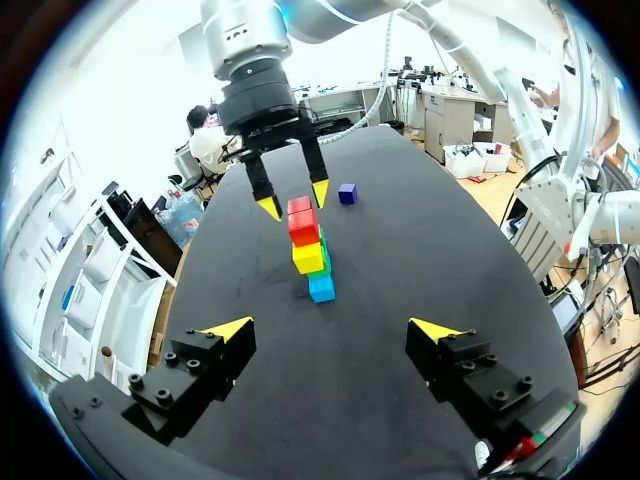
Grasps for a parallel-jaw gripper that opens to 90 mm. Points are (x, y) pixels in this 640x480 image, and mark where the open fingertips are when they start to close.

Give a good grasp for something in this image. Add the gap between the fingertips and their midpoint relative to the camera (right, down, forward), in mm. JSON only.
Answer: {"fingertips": [[337, 196], [360, 197]], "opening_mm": 52, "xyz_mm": [40, -101, 440]}

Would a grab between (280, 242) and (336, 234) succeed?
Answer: Yes

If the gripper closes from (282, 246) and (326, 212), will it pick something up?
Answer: Yes

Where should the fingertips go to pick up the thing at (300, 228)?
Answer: [[287, 238], [327, 230]]

